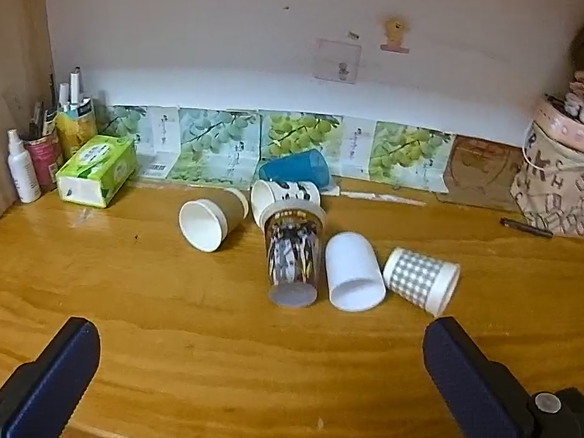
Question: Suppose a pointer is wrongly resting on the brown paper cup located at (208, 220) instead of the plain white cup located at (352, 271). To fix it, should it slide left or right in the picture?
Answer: Right

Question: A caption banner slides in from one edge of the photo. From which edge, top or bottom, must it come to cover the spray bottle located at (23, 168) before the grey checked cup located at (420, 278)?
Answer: Top

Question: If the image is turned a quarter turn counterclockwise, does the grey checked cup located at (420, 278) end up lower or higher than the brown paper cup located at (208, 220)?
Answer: Higher

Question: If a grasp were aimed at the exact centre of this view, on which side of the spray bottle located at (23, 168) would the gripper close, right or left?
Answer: Right

